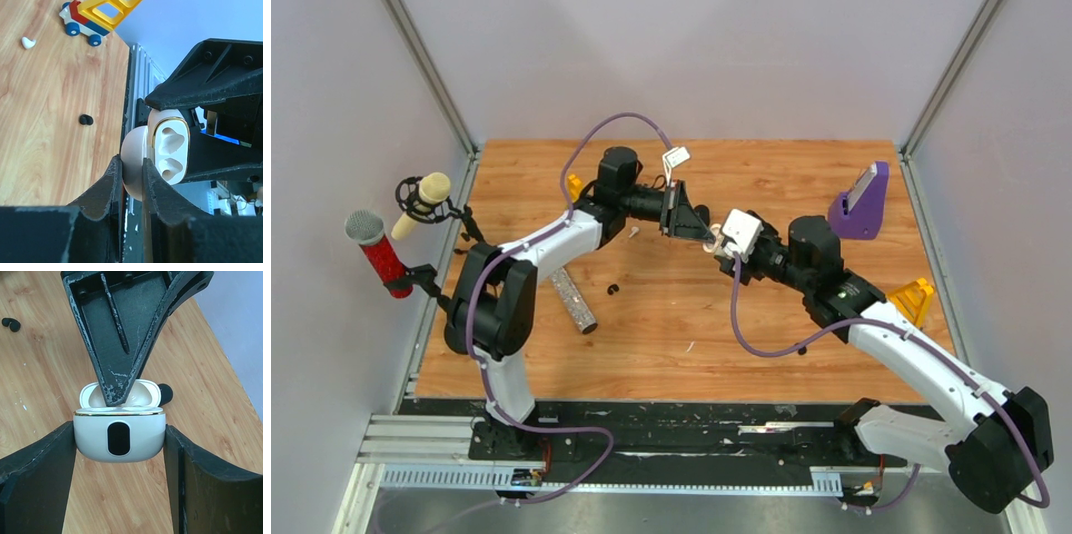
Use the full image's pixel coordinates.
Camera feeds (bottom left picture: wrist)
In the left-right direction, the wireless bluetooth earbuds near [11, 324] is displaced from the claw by 18 centimeters left.
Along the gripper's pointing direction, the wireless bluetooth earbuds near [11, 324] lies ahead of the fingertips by 24 centimeters.
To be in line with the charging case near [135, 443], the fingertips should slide 1 centimeter right.
